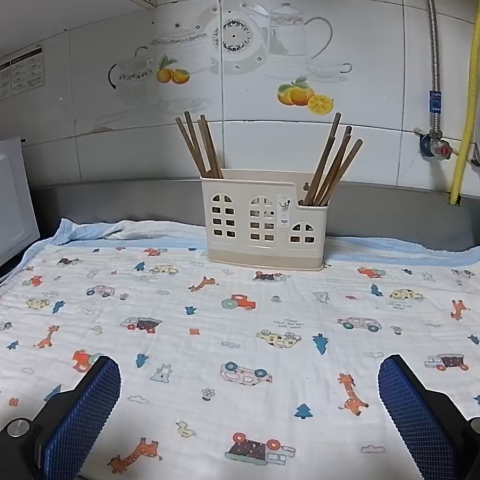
Test: the utensil holder at pixel (258, 223) width greater than 40 cm?
Answer:
No
What is the distance between the camera and the utensil holder at pixel (258, 223)? Report lengths in centimetres. Leave out the unit.
Answer:
49.8
